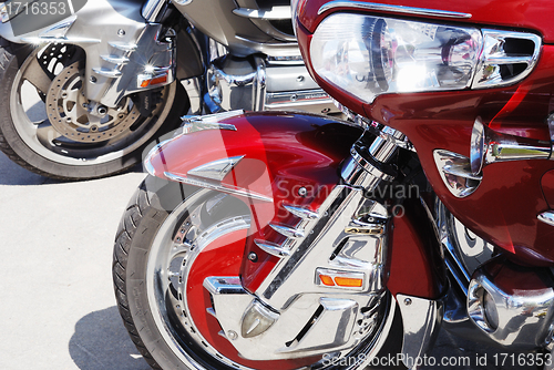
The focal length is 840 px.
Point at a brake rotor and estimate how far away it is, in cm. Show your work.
Location: (79, 112)
Endpoints: (49, 91), (123, 131)
Size in pixels = sqrt((123 - 49)**2 + (131 - 91)**2) = 84 px
Real size ~ 28.0 cm
Depth = focal length * real size / size in pixels = 840 * 28.0 / 84 = 280.0 cm
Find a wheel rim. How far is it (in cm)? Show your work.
Location: (72, 122)
Endpoints: (10, 98), (150, 137)
Size in pixels = sqrt((150 - 10)**2 + (137 - 98)**2) = 145 px
Real size ~ 49.4 cm
Depth = focal length * real size / size in pixels = 840 * 49.4 / 145 = 286.2 cm
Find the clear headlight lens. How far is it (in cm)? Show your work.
Location: (392, 55)
Endpoints: (310, 51), (476, 58)
Size in pixels = sqrt((476 - 310)**2 + (58 - 51)**2) = 166 px
Real size ~ 26.5 cm
Depth = focal length * real size / size in pixels = 840 * 26.5 / 166 = 134.1 cm
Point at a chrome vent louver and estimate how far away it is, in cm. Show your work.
Location: (505, 58)
Endpoints: (472, 84), (537, 36)
Size in pixels = sqrt((537 - 472)**2 + (84 - 36)**2) = 81 px
Real size ~ 12.4 cm
Depth = focal length * real size / size in pixels = 840 * 12.4 / 81 = 128.6 cm
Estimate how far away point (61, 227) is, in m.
2.586
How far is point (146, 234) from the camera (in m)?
1.714
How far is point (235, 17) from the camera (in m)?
2.391
